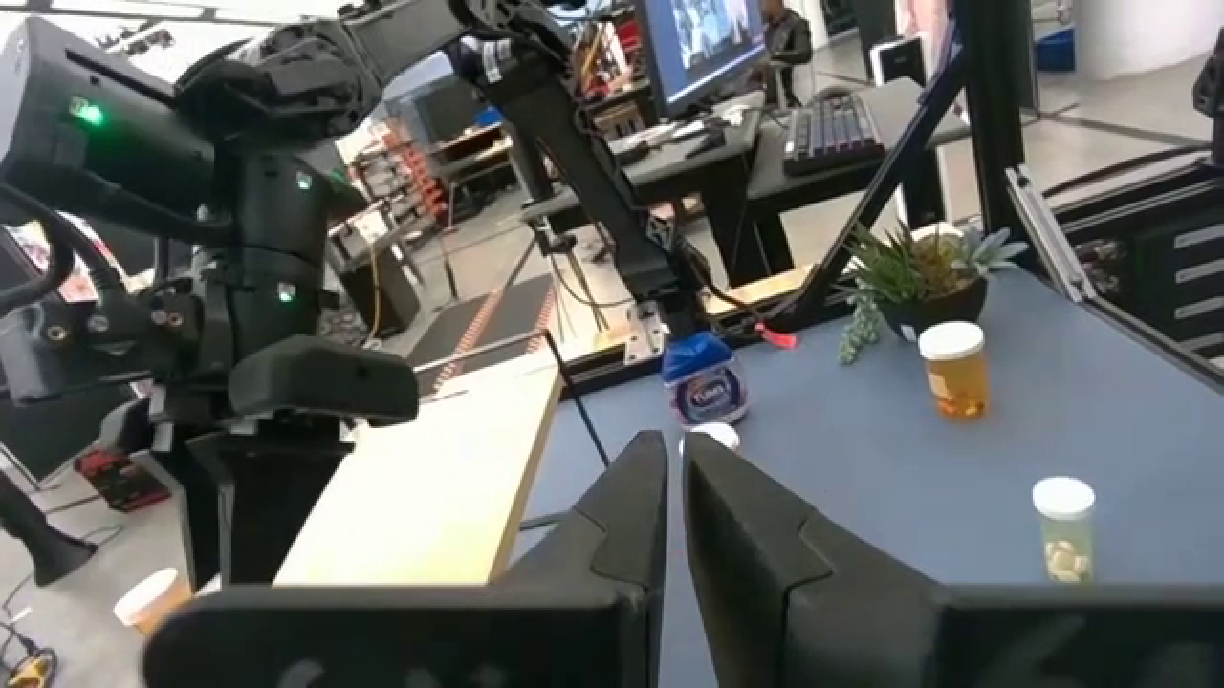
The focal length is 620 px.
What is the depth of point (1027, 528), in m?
0.380
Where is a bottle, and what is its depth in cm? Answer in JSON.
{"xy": [702, 375], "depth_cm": 57.2}
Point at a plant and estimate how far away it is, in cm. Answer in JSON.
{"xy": [911, 268], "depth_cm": 55.8}
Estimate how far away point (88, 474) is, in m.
3.243
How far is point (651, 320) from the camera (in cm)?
82.9
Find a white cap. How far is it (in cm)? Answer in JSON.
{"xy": [1064, 497], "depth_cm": 32.1}
